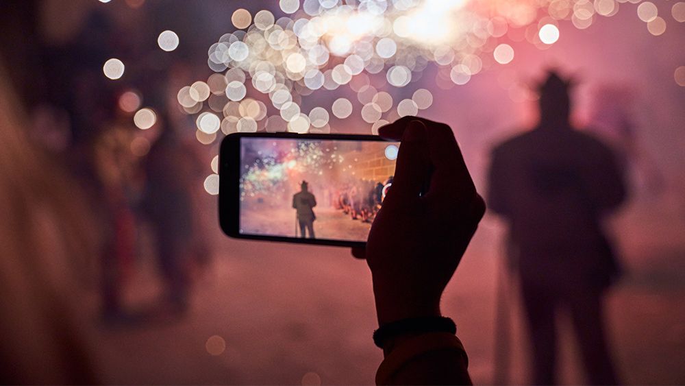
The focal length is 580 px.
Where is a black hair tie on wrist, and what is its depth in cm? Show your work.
Pixel: (413, 328)
Endpoints: (373, 334), (453, 321)
Size in pixels = sqrt((453 - 373)**2 + (334 - 321)**2) = 81 px
Real size ~ 5.9 cm
Depth = focal length * real size / size in pixels = 580 * 5.9 / 81 = 42.2 cm
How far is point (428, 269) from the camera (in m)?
0.445
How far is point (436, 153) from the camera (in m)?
0.466
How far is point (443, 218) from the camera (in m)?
0.448
